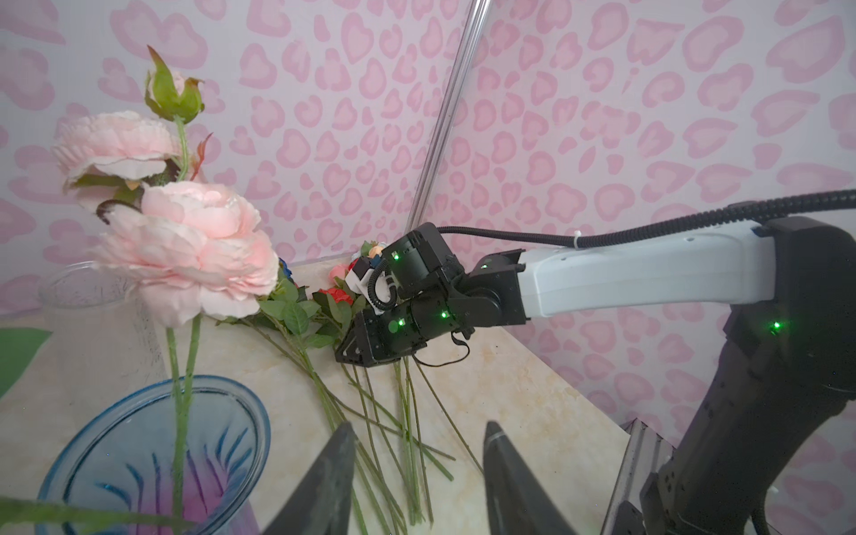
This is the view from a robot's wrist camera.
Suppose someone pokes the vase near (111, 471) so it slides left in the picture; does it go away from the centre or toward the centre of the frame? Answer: away from the centre
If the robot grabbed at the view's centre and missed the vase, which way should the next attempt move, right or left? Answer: left
